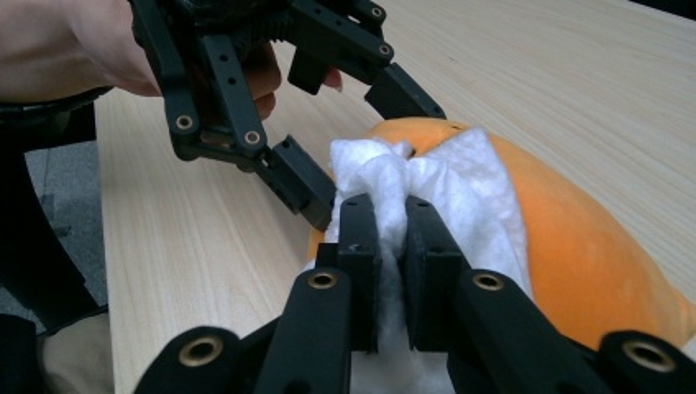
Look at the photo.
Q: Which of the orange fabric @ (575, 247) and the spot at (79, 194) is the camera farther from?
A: The spot at (79, 194)
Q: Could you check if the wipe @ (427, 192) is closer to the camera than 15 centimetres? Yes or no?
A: Yes
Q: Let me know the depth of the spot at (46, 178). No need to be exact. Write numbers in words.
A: One hundred thirty-five centimetres
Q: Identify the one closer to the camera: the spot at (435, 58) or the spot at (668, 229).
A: The spot at (668, 229)
